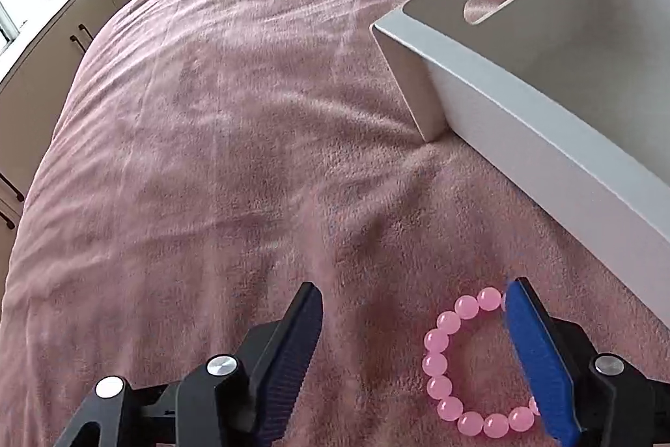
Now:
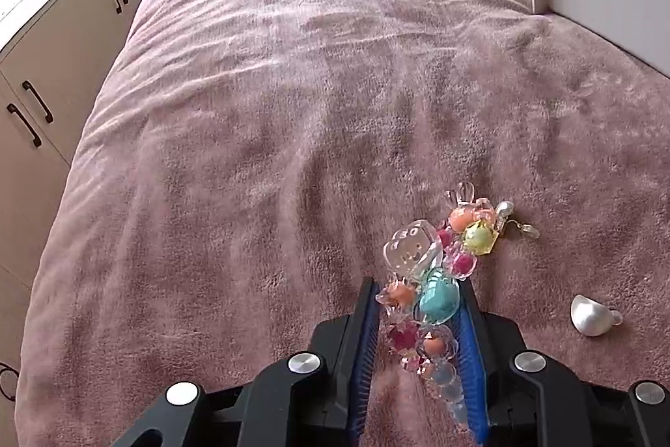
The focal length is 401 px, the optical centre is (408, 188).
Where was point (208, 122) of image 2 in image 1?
[61, 331]
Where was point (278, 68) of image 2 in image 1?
[109, 267]
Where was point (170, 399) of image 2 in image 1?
on the gripper
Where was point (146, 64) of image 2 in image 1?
[35, 220]
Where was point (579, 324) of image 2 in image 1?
out of view
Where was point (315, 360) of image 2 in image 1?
on the gripper
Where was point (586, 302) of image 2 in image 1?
out of view
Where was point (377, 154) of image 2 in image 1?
hidden
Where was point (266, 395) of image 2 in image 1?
on the gripper
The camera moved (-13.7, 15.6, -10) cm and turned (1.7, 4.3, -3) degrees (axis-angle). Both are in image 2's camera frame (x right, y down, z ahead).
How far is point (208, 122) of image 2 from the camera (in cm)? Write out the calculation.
Match in image 1: (61, 331)
Lens distortion: too large to triangulate
Estimated depth ≈ 28.6 cm
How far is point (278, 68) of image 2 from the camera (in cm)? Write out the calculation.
Match in image 1: (109, 267)
Lens distortion: too large to triangulate
Estimated depth ≈ 31.7 cm
